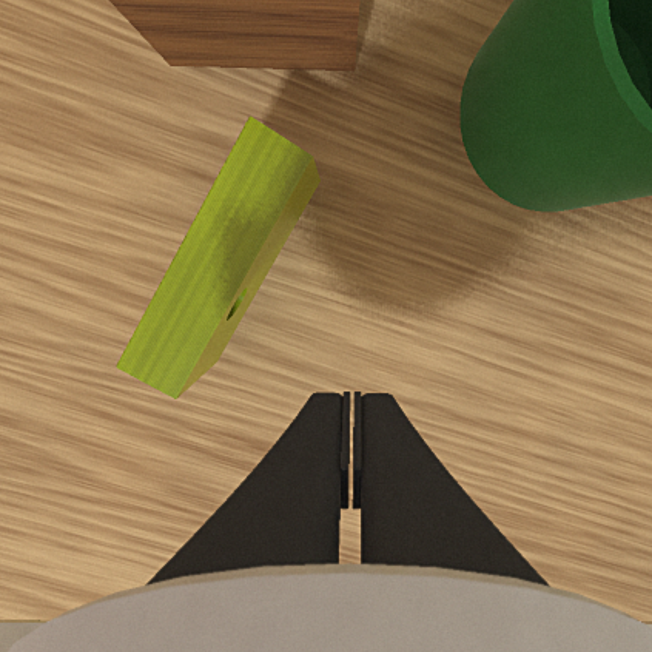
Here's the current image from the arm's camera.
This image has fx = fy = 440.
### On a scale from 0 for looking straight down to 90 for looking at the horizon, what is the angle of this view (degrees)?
10

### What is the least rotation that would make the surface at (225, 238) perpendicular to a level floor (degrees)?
90

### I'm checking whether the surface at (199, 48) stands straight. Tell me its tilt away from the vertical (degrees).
0

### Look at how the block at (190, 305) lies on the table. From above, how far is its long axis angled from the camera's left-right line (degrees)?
59

